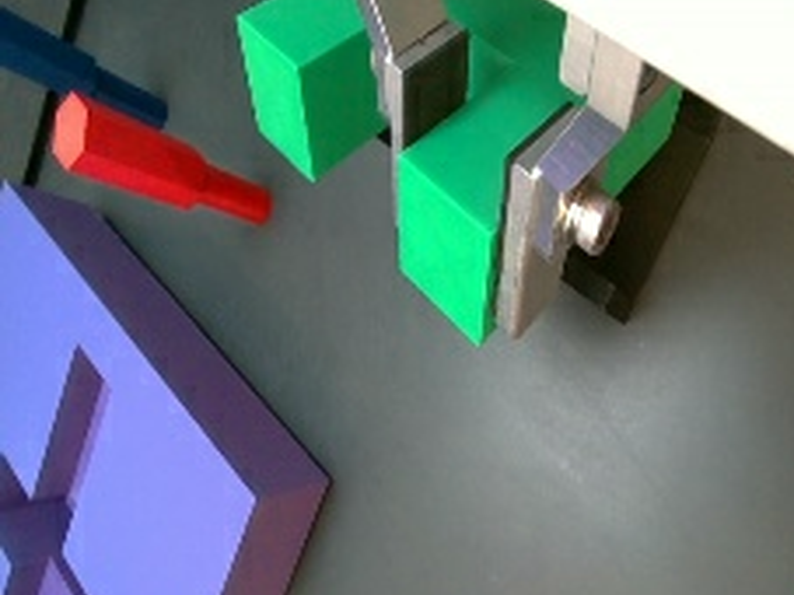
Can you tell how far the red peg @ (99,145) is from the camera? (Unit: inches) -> 8.2 inches
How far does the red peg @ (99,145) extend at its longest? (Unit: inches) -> 3.8 inches
